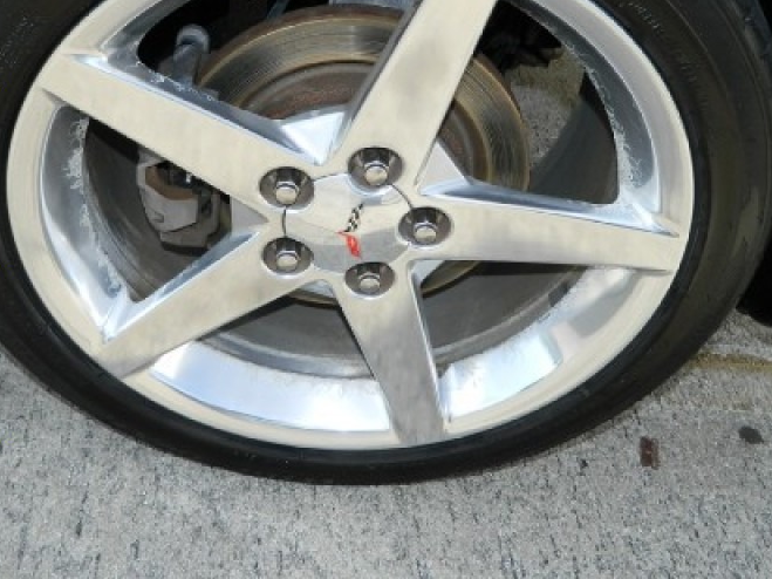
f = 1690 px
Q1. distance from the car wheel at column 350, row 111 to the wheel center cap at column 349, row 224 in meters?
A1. approximately 0.1 m

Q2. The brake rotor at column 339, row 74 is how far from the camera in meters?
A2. approximately 1.3 m

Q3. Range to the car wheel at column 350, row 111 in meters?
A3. approximately 1.2 m

